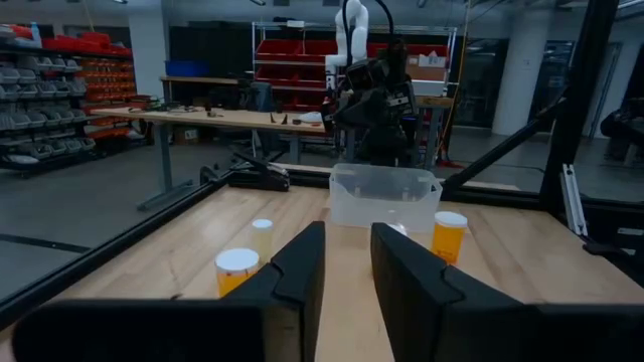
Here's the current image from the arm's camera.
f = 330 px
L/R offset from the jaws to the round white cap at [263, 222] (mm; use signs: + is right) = -93
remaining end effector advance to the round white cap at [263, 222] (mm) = 298
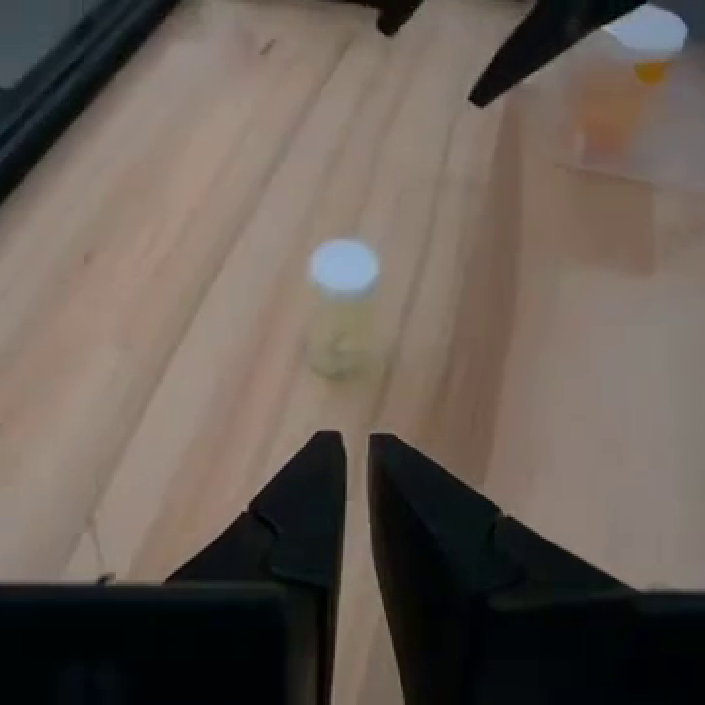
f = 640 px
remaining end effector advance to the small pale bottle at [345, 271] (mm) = 140
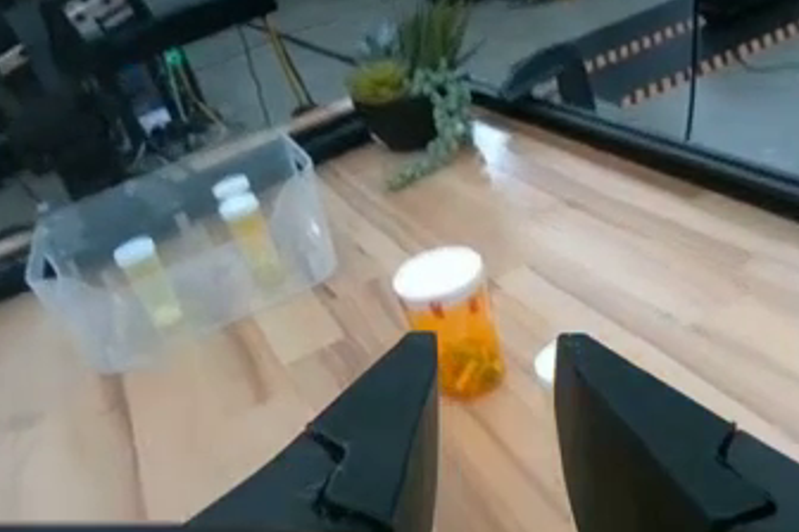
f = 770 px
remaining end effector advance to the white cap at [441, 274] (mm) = 255
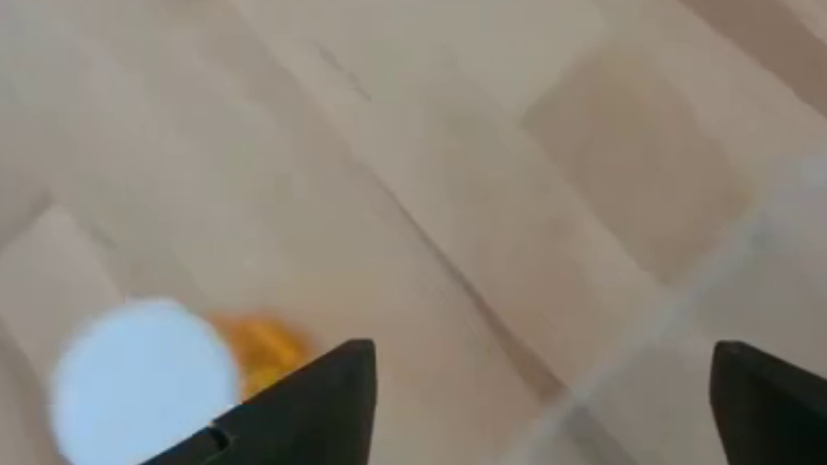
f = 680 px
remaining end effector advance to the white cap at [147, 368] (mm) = 51
